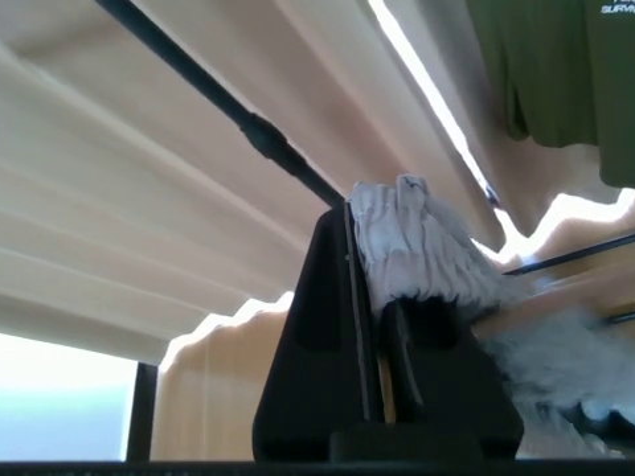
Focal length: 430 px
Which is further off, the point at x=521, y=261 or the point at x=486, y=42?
point at x=521, y=261
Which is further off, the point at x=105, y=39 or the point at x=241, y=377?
point at x=241, y=377
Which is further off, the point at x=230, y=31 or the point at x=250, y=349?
point at x=250, y=349
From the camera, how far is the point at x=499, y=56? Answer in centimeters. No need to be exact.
56
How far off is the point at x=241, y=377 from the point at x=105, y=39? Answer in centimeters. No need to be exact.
116
